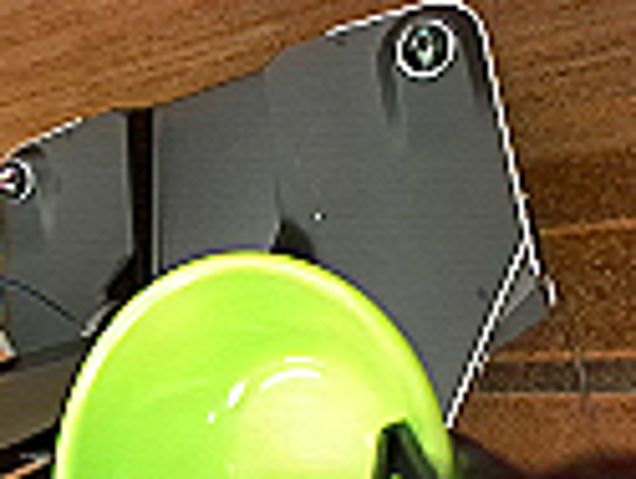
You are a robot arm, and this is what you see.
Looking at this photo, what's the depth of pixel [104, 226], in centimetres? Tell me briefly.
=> The distance between the lens and pixel [104, 226] is 57.6 cm.
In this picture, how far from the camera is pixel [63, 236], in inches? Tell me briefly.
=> Pixel [63, 236] appears at a camera distance of 23.7 in.
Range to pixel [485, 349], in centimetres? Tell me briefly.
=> The depth of pixel [485, 349] is 38.9 cm.
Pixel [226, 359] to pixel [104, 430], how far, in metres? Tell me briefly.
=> Between pixel [226, 359] and pixel [104, 430], the distance is 0.044 m.
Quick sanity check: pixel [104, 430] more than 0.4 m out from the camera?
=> no
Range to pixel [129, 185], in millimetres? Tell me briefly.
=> From the lens, pixel [129, 185] is about 569 mm away.
